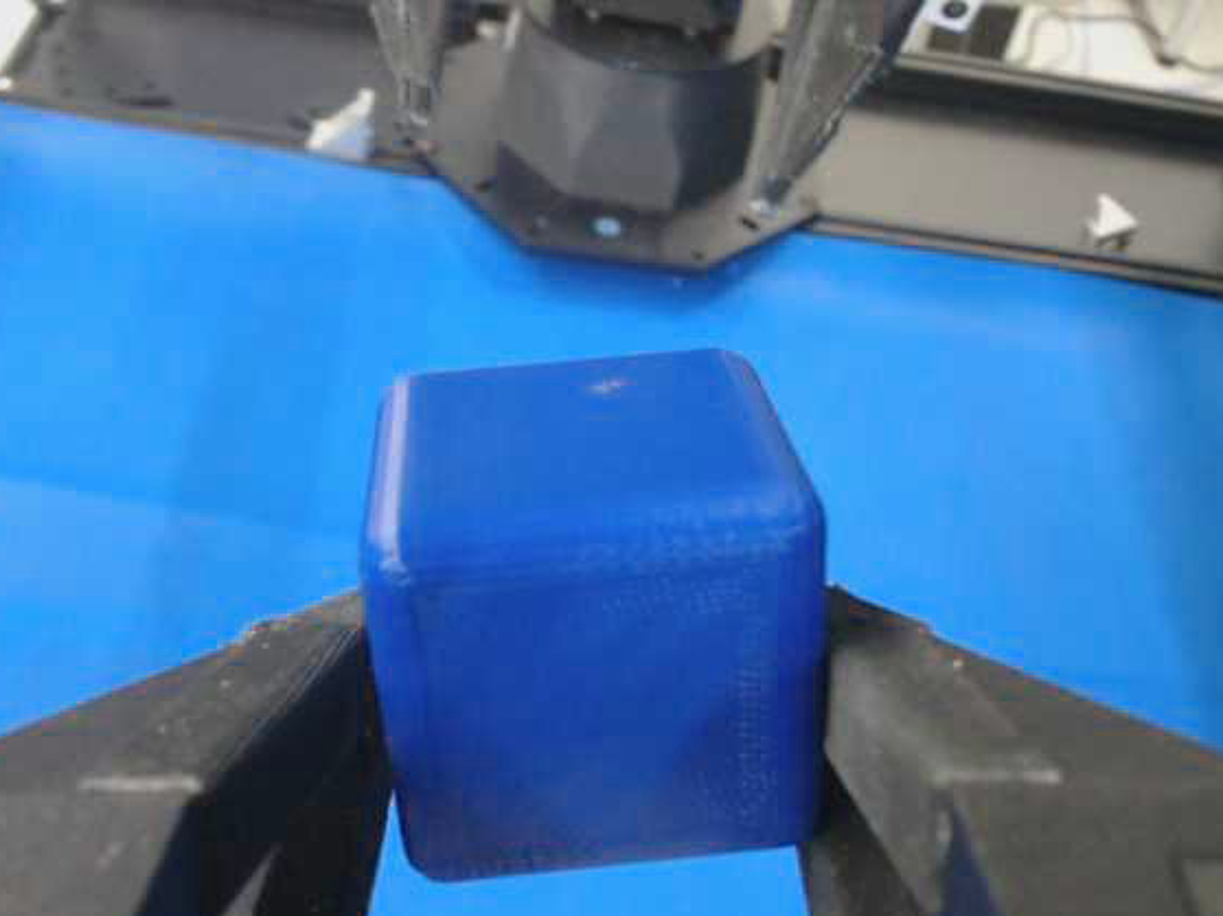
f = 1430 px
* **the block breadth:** 0.039 metres
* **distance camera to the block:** 0.121 metres
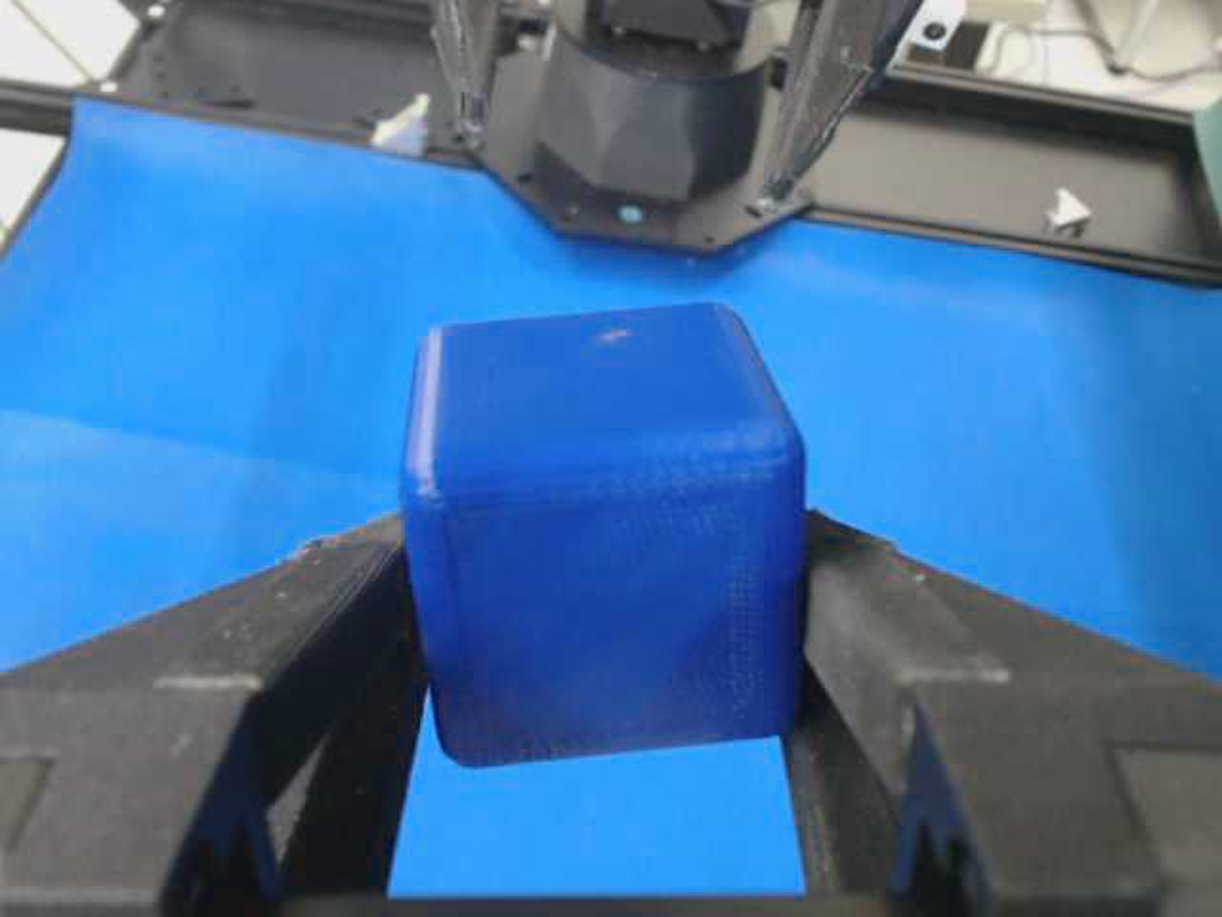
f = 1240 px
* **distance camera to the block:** 0.114 metres
